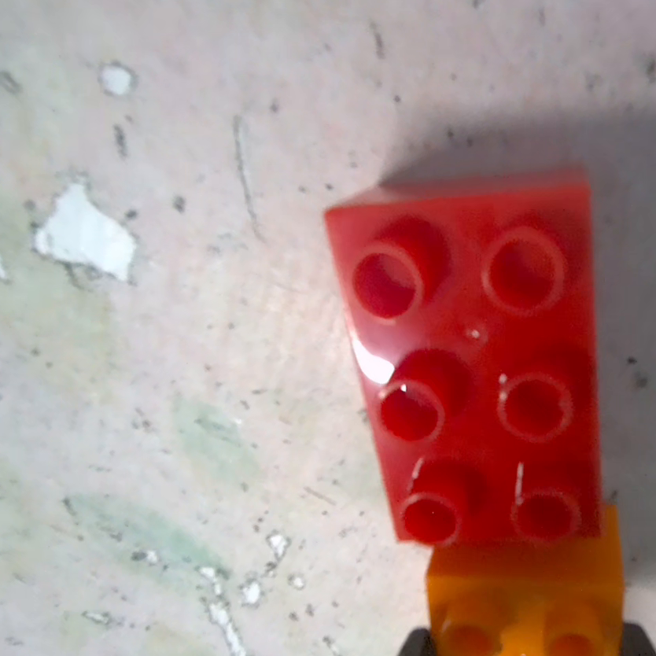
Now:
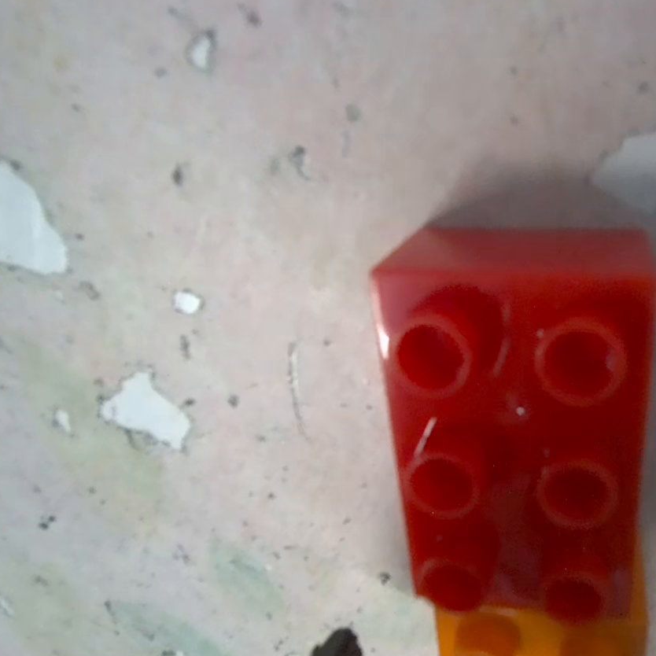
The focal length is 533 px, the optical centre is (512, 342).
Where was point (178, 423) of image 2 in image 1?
[121, 245]
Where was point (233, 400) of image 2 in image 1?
[179, 204]
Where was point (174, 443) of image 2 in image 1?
[119, 272]
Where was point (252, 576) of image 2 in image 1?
[221, 435]
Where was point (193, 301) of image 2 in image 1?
[123, 77]
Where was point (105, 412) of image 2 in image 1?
[40, 244]
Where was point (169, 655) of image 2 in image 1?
[140, 558]
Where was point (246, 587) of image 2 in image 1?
[215, 451]
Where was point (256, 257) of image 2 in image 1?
[189, 9]
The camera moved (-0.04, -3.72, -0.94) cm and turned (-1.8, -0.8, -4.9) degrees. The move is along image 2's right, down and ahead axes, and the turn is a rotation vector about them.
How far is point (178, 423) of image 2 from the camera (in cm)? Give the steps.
Match in image 1: (121, 245)
Lens distortion: small
Without the rotation = (121, 245) rotated by (1.8, 0.8, 4.9) degrees = (140, 196)
Parallax in y = 196 - 423 = -227 px
Pixels from centre = 196 - 342 = -146 px
Depth = (focal length · move down - pixels from centre · move ahead) / parallax = (533 · (-3.72) - (-146) · (-0.94)) / (-227) = (-1982.76 - 137.24) / (-227) = -2120 / (-227) = 9.3 cm
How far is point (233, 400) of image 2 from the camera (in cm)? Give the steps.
Match in image 1: (179, 204)
Lens distortion: small, but non-square pixels can throw off triangulation
Depth by eye ≈ 9.4 cm
